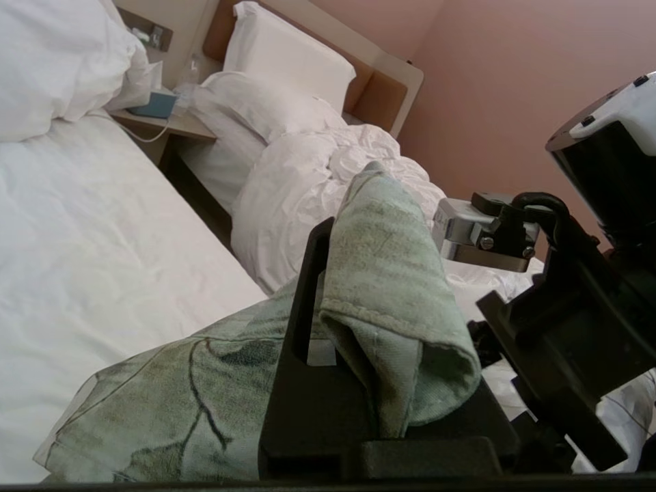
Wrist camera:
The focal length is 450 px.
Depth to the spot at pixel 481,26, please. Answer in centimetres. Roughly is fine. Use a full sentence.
The camera depth at the spot at pixel 481,26 is 229 centimetres.
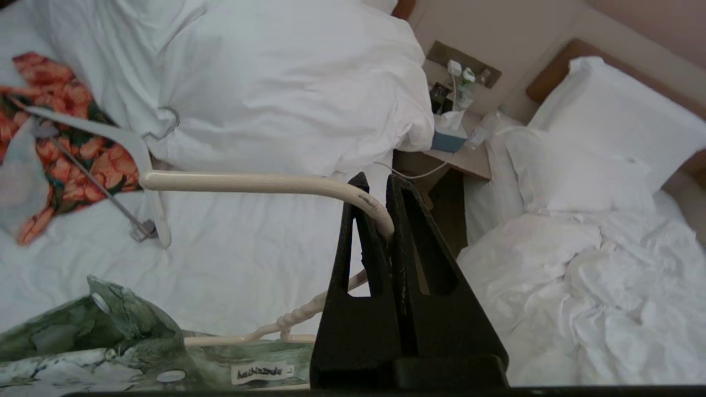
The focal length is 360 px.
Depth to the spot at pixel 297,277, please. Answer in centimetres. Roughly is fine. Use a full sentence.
The camera depth at the spot at pixel 297,277 is 82 centimetres.
